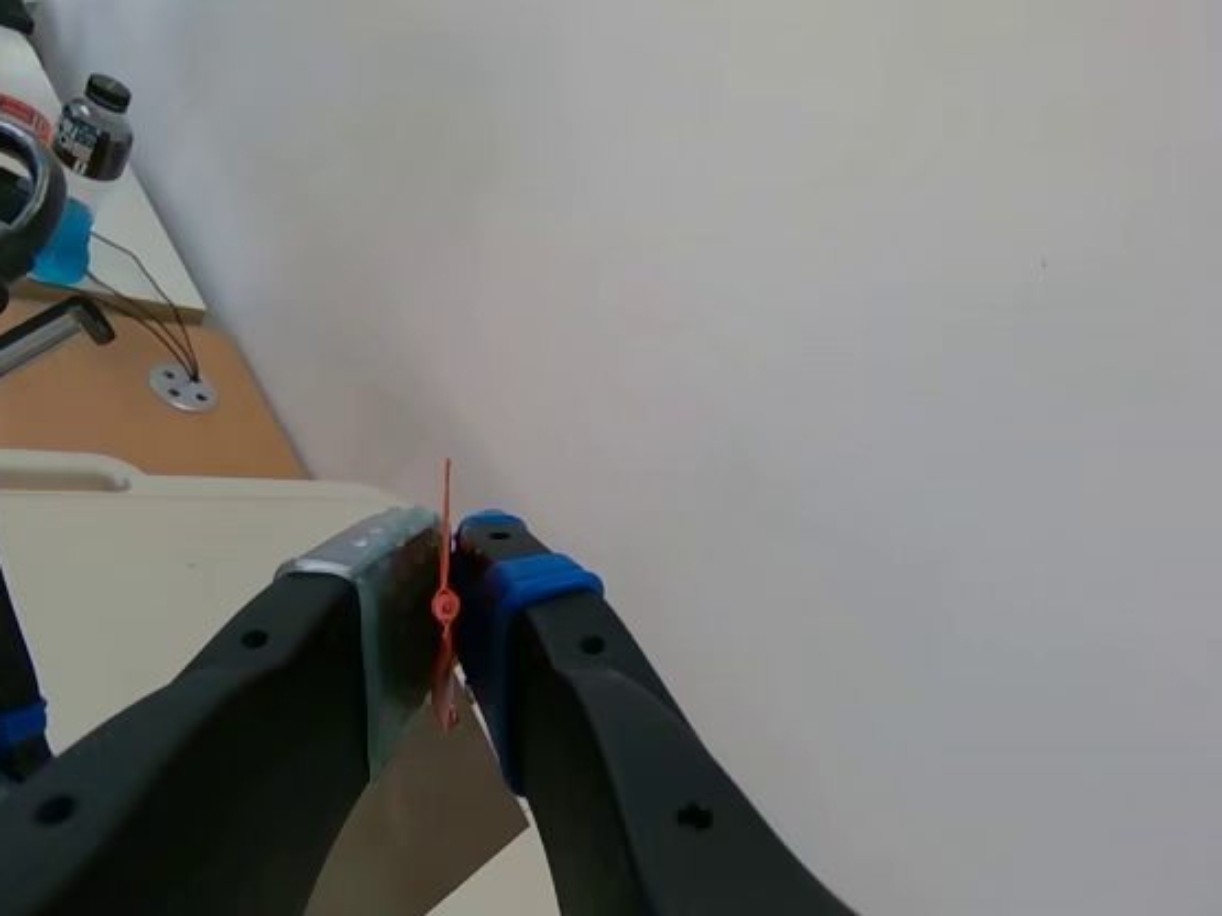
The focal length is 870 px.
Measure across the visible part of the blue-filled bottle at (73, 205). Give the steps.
Real size: about 22.4 cm
Edges: (52, 283), (110, 78)
Size in pixels = sqrt((110 - 52)^2 + (283 - 78)^2) = 213 px
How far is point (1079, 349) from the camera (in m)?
0.477
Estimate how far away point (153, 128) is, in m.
1.150
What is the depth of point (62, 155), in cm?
84.1
